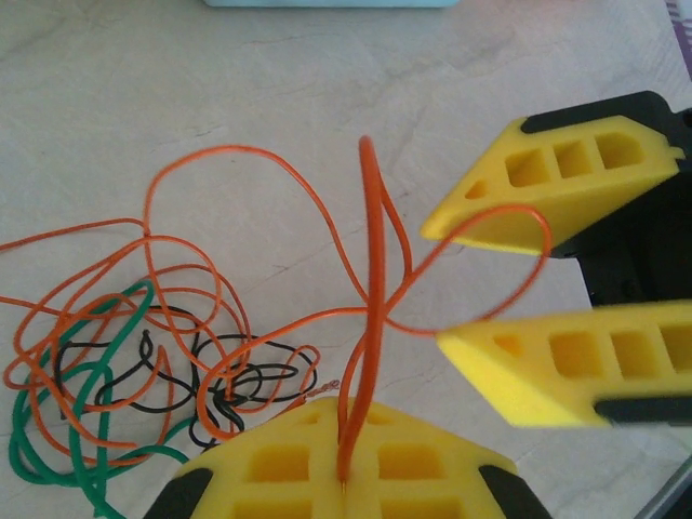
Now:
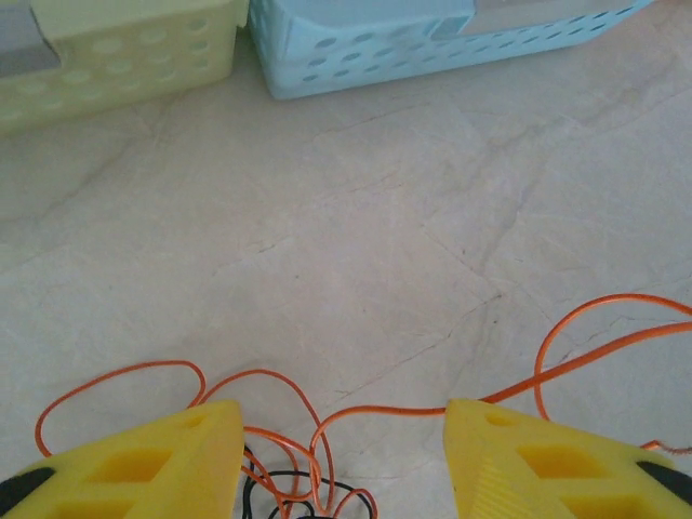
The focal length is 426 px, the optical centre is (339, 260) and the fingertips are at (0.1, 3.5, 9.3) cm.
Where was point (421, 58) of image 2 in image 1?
out of view
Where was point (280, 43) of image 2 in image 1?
out of view
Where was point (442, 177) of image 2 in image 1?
[352, 93]
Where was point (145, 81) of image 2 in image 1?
out of view
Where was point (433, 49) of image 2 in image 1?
out of view
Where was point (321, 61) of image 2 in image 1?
out of view
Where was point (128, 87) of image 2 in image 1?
out of view
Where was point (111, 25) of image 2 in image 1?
out of view
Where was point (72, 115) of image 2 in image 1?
out of view
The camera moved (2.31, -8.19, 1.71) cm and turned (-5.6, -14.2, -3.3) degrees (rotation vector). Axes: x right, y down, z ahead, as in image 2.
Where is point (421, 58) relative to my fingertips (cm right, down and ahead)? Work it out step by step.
Same point in image 1: out of view, so can't triangulate
Depth ≈ 19.8 cm
Right of the camera = (x - centre x) × depth / focal length = (421 - 339) × 19.8 / 426 = 3.8 cm
Down from the camera = (y - centre y) × depth / focal length = (58 - 260) × 19.8 / 426 = -9.4 cm
Offset = (right, down, depth) - fingertips = (3.8, -9.4, 19.8) - (0.1, 3.5, 9.3) = (3.7, -12.9, 10.5) cm
Between the fingers? no
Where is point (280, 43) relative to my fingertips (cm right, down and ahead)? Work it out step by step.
Same point in image 1: out of view, so can't triangulate
Depth ≈ 14.6 cm
Right of the camera = (x - centre x) × depth / focal length = (280 - 339) × 14.6 / 426 = -2.0 cm
Down from the camera = (y - centre y) × depth / focal length = (43 - 260) × 14.6 / 426 = -7.4 cm
Offset = (right, down, depth) - fingertips = (-2.0, -7.4, 14.6) - (0.1, 3.5, 9.3) = (-2.1, -10.9, 5.3) cm
Between the fingers? no
